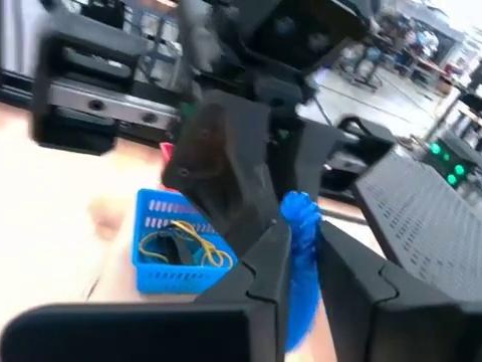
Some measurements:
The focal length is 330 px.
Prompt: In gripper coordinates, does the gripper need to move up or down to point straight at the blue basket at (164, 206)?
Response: The gripper should go down.

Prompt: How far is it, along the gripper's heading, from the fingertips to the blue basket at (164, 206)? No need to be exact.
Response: I'd say 26 cm.

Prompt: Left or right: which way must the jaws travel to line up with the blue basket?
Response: Hmm, left.

